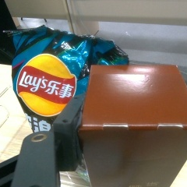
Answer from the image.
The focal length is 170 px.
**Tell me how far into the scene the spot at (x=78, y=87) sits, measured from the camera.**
155mm

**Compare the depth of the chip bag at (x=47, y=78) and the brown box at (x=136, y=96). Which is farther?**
the chip bag

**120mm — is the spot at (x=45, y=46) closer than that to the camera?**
no

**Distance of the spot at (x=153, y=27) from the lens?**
2034mm

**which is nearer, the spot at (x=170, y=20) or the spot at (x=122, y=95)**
the spot at (x=122, y=95)

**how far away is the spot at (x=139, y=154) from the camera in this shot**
82mm

